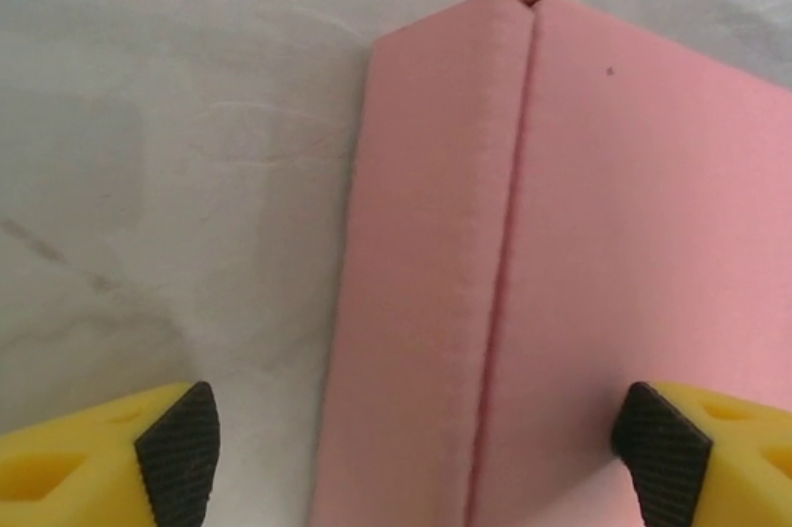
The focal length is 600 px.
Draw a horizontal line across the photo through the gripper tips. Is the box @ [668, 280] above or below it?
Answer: above
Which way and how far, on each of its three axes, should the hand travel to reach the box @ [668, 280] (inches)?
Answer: right: 1.6 inches; up: 0.6 inches; forward: 0.5 inches
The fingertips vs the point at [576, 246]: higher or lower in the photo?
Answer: lower
